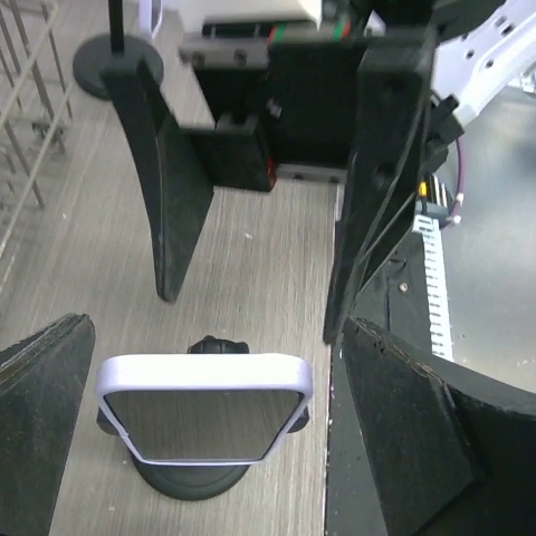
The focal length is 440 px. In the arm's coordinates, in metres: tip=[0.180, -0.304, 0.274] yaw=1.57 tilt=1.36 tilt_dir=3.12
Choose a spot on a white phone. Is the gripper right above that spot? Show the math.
White phone: pixel (179, 408)
Spot straight below the gripper: (184, 430)
Gap right in the picture ≈ -0.011 m
Gap up in the picture ≈ -0.024 m (as if seen from straight overhead; perspective puts the point's pixel above the landing spot)
Picture right, in the arm's axes = (cos(yaw), sin(yaw)) = (cos(1.57), sin(1.57)) = (0.001, 1.000)
Picture up, in the arm's axes = (-sin(yaw), cos(yaw)) = (-1.000, 0.001)
Move = gap right × picture right + gap up × picture up = -0.011 × (0.001, 1.000) + (-0.024) × (-1.000, 0.001) = (0.024, -0.011) m
Target = tip + move = (0.180, -0.304) + (0.024, -0.011) = (0.204, -0.315) m
Length of the move = √(0.024² + (-0.011)²) = 0.026 m
Lined up (within 0.02 m)? 0.026 ≥ 0.02, so no
